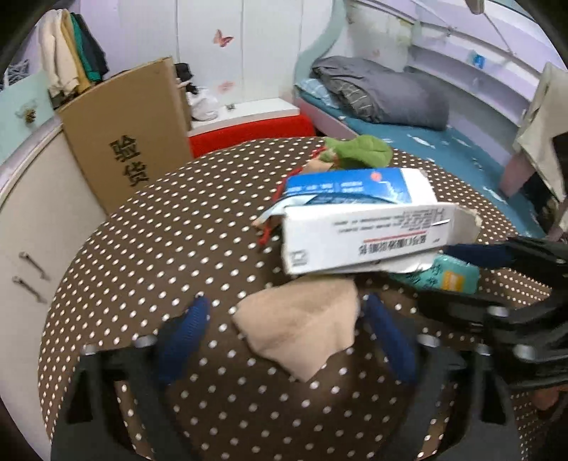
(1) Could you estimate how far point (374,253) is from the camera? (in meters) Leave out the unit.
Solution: 0.100
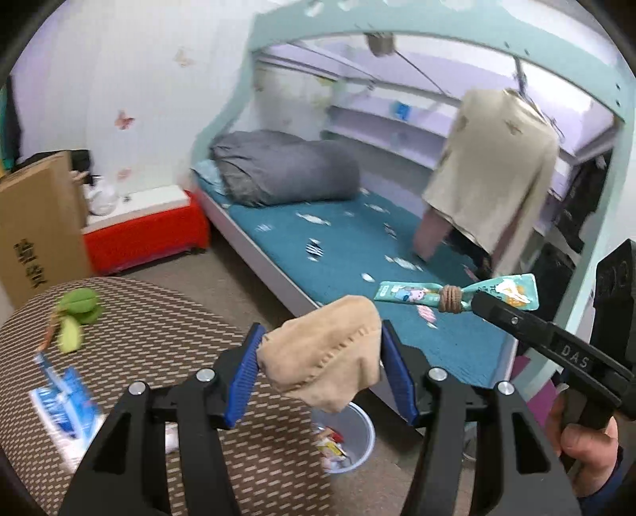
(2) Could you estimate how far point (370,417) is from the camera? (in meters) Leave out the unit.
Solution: 0.871
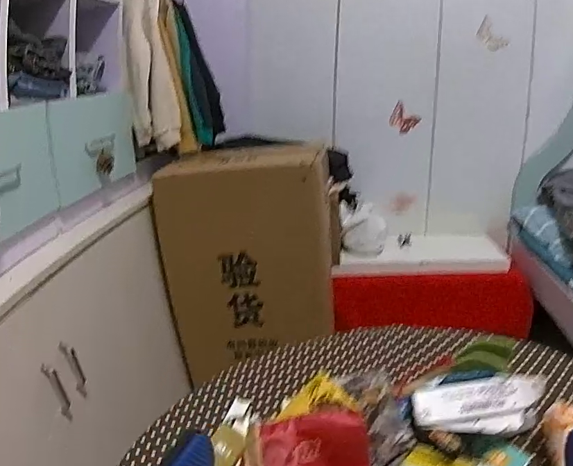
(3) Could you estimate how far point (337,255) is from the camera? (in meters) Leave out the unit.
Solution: 1.569
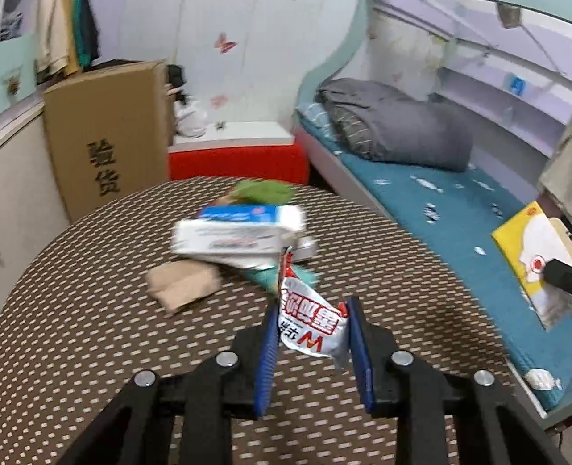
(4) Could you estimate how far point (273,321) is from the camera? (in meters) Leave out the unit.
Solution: 0.102
